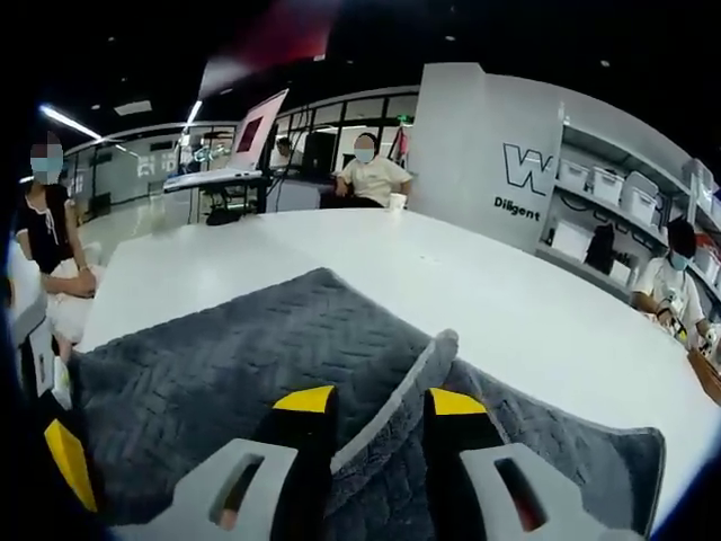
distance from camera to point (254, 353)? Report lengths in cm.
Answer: 17.0 centimeters.
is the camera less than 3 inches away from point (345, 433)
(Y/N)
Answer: N.
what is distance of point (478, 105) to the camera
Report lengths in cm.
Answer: 186.8 centimeters.
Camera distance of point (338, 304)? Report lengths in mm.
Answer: 254 millimeters.
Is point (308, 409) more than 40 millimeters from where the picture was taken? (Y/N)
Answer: Y.
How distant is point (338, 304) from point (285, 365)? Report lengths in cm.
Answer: 10.1 centimeters.
